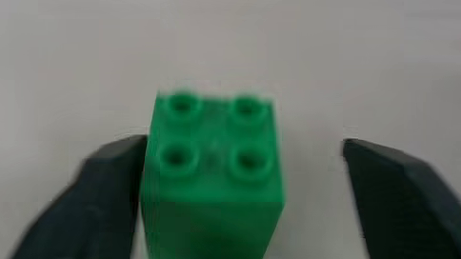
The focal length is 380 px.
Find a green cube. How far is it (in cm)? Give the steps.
Location: (213, 178)
Edge pixels: (142, 176), (282, 185)
Size in pixels = sqrt((282 - 142)^2 + (185 - 176)^2) = 140 px
True size ≈ 3.2 cm
Distance = focal length * true size / size in pixels = 380 * 3.2 / 140 = 8.7 cm
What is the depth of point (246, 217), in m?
0.088
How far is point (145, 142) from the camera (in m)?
0.094
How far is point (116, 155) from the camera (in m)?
0.078
